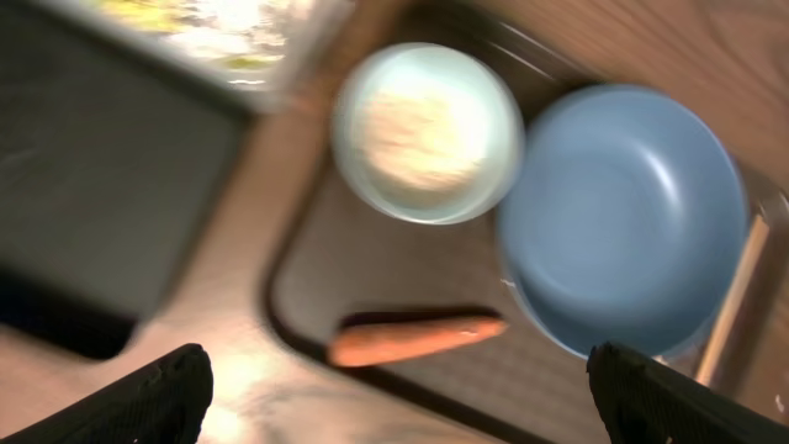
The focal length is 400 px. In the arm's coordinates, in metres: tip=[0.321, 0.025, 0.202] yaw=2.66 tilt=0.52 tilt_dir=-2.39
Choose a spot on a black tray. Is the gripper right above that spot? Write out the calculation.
Black tray: pixel (367, 263)
Where the gripper would land: (344, 276)
Gap right in the image ≈ 0.017 m
Gap up in the image ≈ 0.010 m
Image right, in the arm's axes = (cos(yaw), sin(yaw)) = (cos(2.66), sin(2.66)) = (-0.886, 0.463)
Image up, in the arm's axes = (-sin(yaw), cos(yaw)) = (-0.463, -0.886)
Move = gap right × image right + gap up × image up = 0.017 × (-0.886, 0.463) + 0.010 × (-0.463, -0.886) = (-0.020, -0.001) m
Goal = tip + move = (0.321, 0.025) + (-0.020, -0.001) = (0.301, 0.024) m
Length of the move = √((-0.020)² + (-0.001)²) = 0.02002 m
Lined up (within 0.02 m)? 0.02002 ≥ 0.02, so no
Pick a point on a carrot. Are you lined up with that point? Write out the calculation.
Carrot: pixel (374, 344)
Where the gripper would land: (344, 276)
Gap right in the image ≈ 0.018 m
Gap up in the image ≈ -0.044 m
Image right, in the arm's axes = (cos(yaw), sin(yaw)) = (cos(2.66), sin(2.66)) = (-0.886, 0.463)
Image up, in the arm's axes = (-sin(yaw), cos(yaw)) = (-0.463, -0.886)
Move = gap right × image right + gap up × image up = 0.018 × (-0.886, 0.463) + (-0.044) × (-0.463, -0.886) = (0.004, 0.047) m
Goal = tip + move = (0.321, 0.025) + (0.004, 0.047) = (0.325, 0.072) m
Length of the move = √(0.004² + 0.047²) = 0.047 m
Lined up (within 0.02 m)? 0.047 ≥ 0.02, so no
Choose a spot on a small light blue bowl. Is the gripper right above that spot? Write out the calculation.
Small light blue bowl: pixel (414, 67)
Where the gripper would land: (344, 276)
Gap right in the image ≈ 0.045 m
Gap up in the image ≈ 0.150 m
Image right, in the arm's axes = (cos(yaw), sin(yaw)) = (cos(2.66), sin(2.66)) = (-0.886, 0.463)
Image up, in the arm's axes = (-sin(yaw), cos(yaw)) = (-0.463, -0.886)
Move = gap right × image right + gap up × image up = 0.045 × (-0.886, 0.463) + 0.150 × (-0.463, -0.886) = (-0.109, -0.112) m
Goal = tip + move = (0.321, 0.025) + (-0.109, -0.112) = (0.212, -0.087) m
Length of the move = √((-0.109)² + (-0.112)²) = 0.156 m
Lined up (within 0.02 m)? 0.156 ≥ 0.02, so no
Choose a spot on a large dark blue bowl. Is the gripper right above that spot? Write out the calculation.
Large dark blue bowl: pixel (623, 210)
Where the gripper would land: (344, 276)
Gap right in the image ≈ 0.232 m
Gap up in the image ≈ 0.055 m
Image right, in the arm's axes = (cos(yaw), sin(yaw)) = (cos(2.66), sin(2.66)) = (-0.886, 0.463)
Image up, in the arm's axes = (-sin(yaw), cos(yaw)) = (-0.463, -0.886)
Move = gap right × image right + gap up × image up = 0.232 × (-0.886, 0.463) + 0.055 × (-0.463, -0.886) = (-0.231, 0.059) m
Goal = tip + move = (0.321, 0.025) + (-0.231, 0.059) = (0.090, 0.084) m
Length of the move = √((-0.231)² + 0.059²) = 0.238 m
Lined up (within 0.02 m)? 0.238 ≥ 0.02, so no
